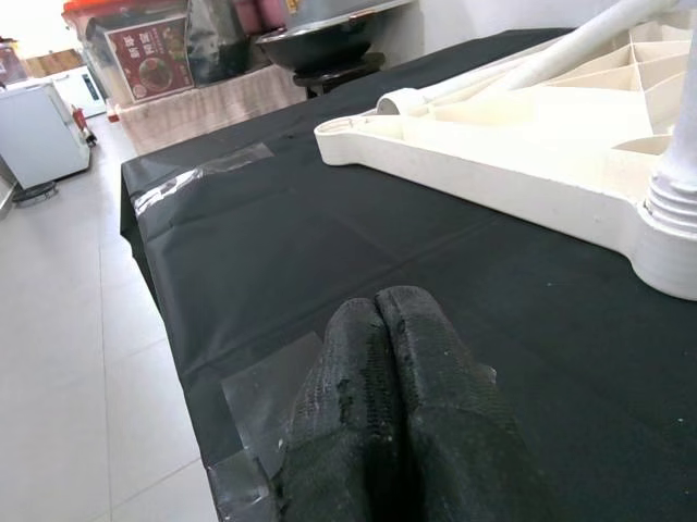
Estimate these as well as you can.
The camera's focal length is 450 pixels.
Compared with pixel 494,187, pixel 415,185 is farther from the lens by 7.2cm.
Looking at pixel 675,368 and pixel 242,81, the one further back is pixel 242,81.
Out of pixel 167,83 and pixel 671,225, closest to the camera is pixel 671,225.
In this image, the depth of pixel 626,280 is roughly 21.7cm.
